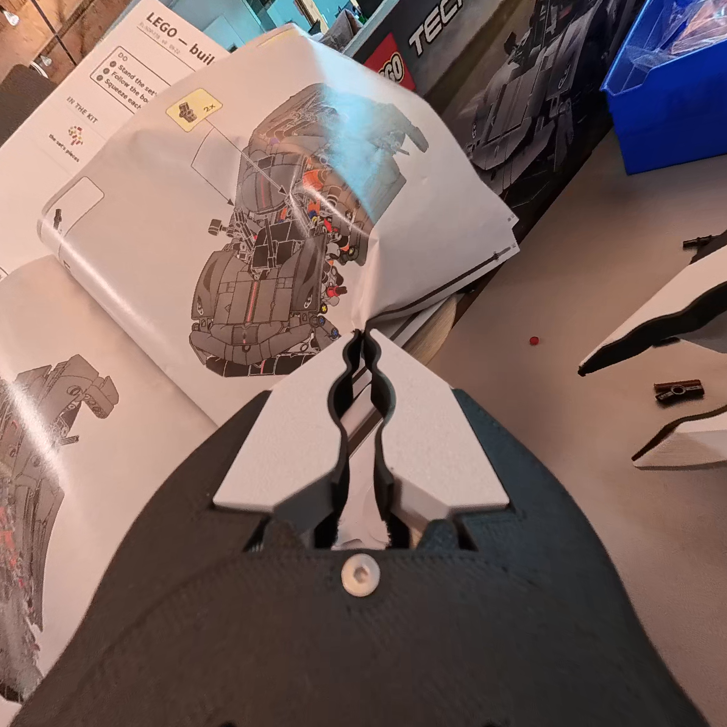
| distance between the spot at (19, 136) and the spot at (336, 618) (cm) | 33.1 |
| the spot at (11, 458) camera depth (cm) | 15.1 |
| the spot at (616, 180) vs the spot at (336, 618) closest | spot at (336, 618) |
| closer to viewer the spot at (281, 143) vs the spot at (19, 136) | spot at (281, 143) |
| line length the spot at (281, 143) to the spot at (85, 432) (cm) | 17.4 |
| distance camera to the spot at (85, 432) (cm) | 14.5 |
| the spot at (85, 369) camera distance (cm) | 15.6 |
